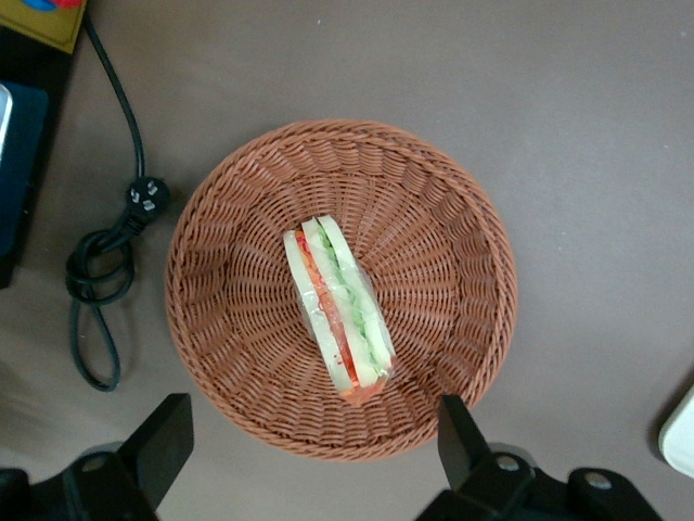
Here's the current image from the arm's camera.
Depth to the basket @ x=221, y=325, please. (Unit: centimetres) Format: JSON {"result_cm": 39.7}
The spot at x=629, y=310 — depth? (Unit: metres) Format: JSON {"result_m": 0.390}
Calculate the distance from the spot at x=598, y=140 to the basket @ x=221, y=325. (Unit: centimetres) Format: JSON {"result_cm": 37.6}
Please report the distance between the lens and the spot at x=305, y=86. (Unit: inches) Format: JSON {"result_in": 14.5}
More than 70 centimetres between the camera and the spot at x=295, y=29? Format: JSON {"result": false}
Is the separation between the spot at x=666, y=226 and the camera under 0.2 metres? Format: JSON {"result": false}
